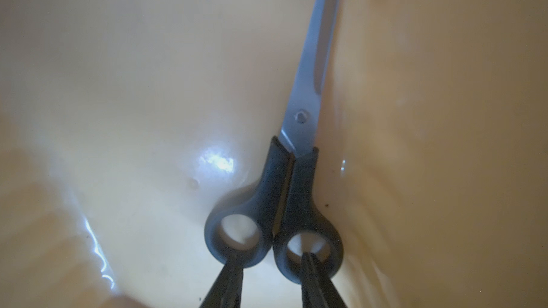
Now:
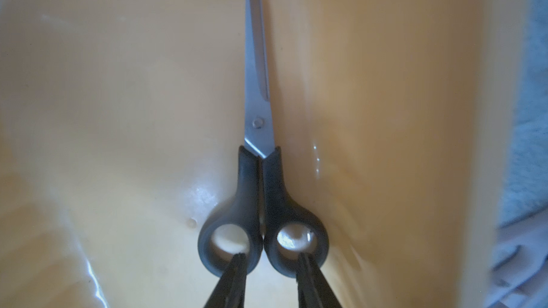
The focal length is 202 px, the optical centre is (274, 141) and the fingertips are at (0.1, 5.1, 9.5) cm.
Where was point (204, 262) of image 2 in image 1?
[208, 246]
